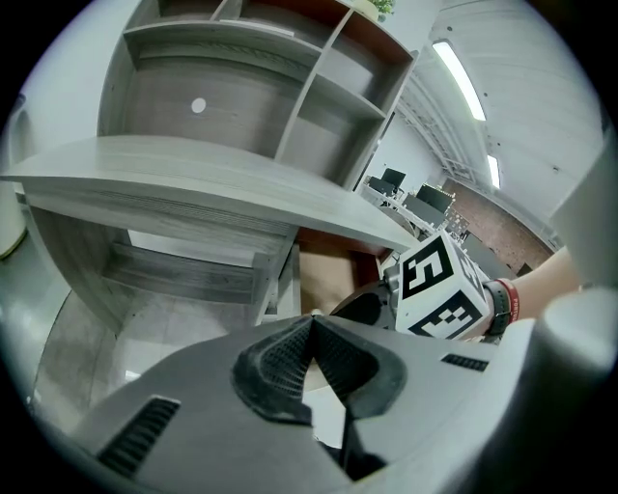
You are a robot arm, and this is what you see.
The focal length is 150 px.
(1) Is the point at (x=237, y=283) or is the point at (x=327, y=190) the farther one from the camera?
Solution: the point at (x=237, y=283)
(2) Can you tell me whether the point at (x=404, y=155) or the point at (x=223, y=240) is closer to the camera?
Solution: the point at (x=223, y=240)
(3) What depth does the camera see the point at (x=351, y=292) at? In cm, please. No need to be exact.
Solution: 28 centimetres
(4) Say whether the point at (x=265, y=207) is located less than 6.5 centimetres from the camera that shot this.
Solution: no
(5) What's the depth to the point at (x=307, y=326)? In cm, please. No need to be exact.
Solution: 10 centimetres
